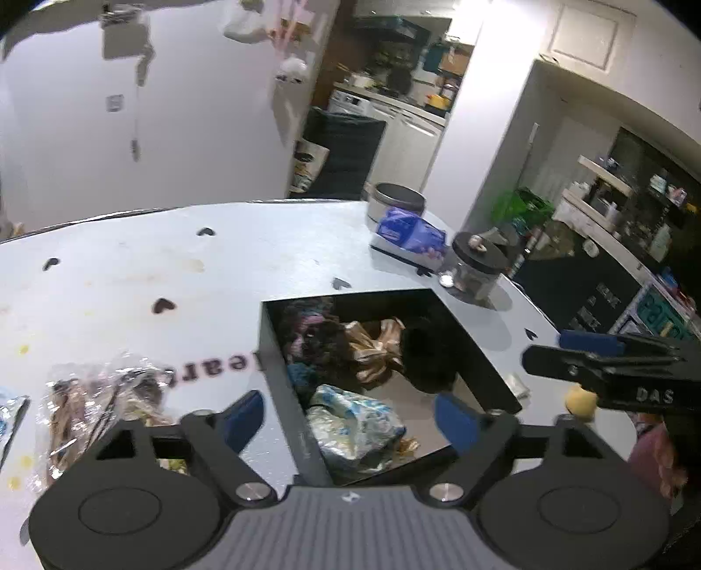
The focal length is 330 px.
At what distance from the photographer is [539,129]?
4.722 ft

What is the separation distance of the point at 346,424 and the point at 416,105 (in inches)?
97.48

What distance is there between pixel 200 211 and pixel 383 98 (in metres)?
2.303

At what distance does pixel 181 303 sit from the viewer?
1.154 feet

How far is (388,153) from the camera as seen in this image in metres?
2.232

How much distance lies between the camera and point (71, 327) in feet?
0.898

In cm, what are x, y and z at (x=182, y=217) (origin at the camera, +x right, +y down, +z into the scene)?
(-28.1, -17.4, 48.1)

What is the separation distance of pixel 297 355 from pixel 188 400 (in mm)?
114

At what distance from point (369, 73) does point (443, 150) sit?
1666 mm

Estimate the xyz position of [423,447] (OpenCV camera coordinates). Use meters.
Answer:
(0.073, 0.124, 0.298)

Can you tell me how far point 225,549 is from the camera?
4.1 cm

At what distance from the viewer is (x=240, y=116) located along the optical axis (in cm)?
91.9

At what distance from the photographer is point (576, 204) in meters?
1.237

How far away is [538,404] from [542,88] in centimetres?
180.9

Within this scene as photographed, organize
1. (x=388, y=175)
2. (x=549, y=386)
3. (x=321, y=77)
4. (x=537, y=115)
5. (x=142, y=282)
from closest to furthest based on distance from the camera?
(x=142, y=282) < (x=549, y=386) < (x=537, y=115) < (x=388, y=175) < (x=321, y=77)

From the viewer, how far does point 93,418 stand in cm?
22.1

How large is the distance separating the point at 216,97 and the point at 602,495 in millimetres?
1202

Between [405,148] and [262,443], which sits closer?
[262,443]

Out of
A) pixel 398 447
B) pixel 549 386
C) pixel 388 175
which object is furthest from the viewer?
pixel 388 175

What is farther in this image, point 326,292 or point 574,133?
point 574,133

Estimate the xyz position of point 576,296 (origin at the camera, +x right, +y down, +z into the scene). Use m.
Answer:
(1.118, -0.119, 1.322)

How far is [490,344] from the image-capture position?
44.7cm

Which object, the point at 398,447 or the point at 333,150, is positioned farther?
the point at 333,150
